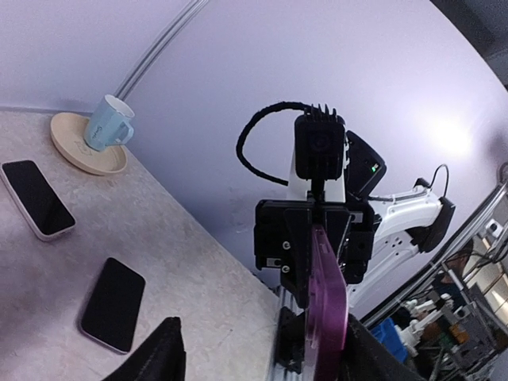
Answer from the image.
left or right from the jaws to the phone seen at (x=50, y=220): left
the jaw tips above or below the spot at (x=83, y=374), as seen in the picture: above
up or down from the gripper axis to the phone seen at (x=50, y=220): down
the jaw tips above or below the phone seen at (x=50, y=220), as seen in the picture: below
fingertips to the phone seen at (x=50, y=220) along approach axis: 21.0 centimetres
